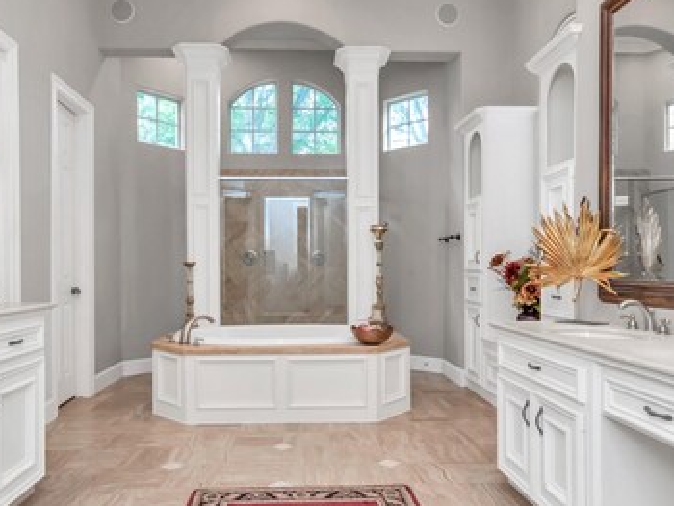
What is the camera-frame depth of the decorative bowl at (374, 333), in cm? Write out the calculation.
Edges: (351, 330), (393, 330)
Physical size parallel to the image plane ≈ 29.3 cm
Size in pixels = 393 − 351 = 42 px
Focal length ≈ 570 px
Distance = focal length × physical size ÷ size in pixels = 570 × 29.3 ÷ 42 = 397.6 cm
